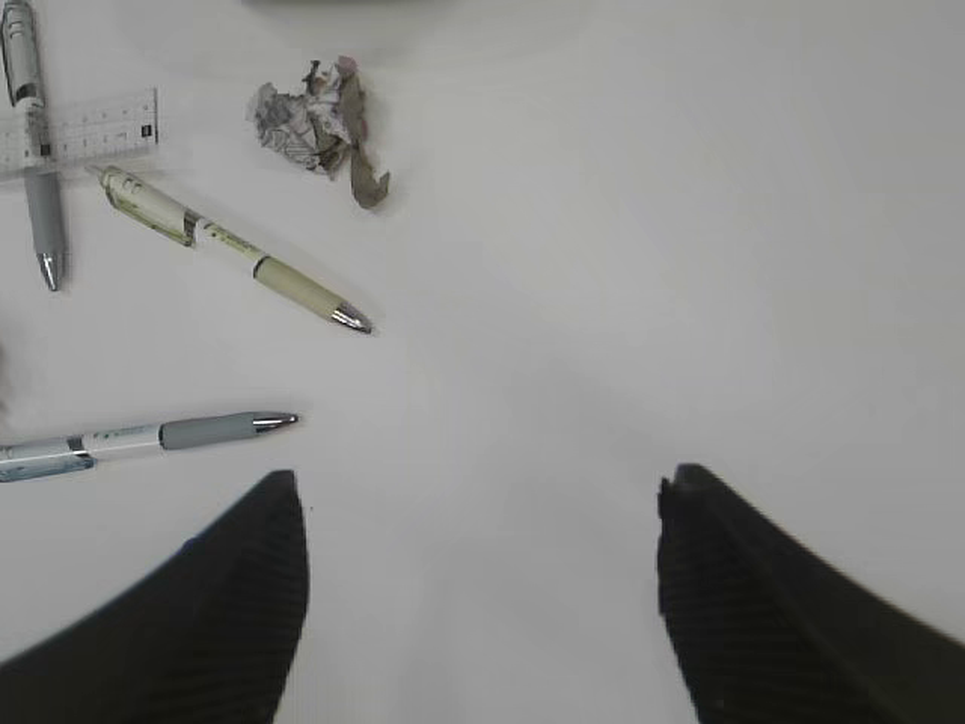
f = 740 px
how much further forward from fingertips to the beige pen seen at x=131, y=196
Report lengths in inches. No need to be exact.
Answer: 9 inches more.
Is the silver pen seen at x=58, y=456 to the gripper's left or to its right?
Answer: Left, I think.
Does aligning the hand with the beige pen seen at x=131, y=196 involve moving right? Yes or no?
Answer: No.
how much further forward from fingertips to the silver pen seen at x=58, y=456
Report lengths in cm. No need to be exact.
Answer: Looks like 17 centimeters.
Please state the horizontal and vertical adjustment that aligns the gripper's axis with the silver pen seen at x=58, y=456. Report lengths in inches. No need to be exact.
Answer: It's 7 inches to the left and 4 inches down.
